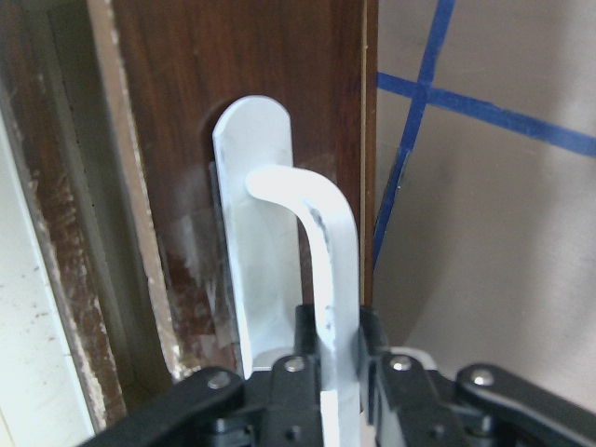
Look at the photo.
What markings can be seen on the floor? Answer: The floor has blue lines that cross each other.
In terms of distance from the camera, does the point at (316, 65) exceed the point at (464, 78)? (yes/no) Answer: No
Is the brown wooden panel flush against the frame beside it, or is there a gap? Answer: There is a gap
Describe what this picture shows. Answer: A black gripper is at a curved white handle mounted on a dark brown wooden panel, with a tan floor marked by blue lines to the right.
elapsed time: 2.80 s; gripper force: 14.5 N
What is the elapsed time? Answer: 2.80 s
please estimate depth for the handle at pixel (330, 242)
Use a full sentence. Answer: The handle at pixel (330, 242) is at a depth of 123 millimeters.
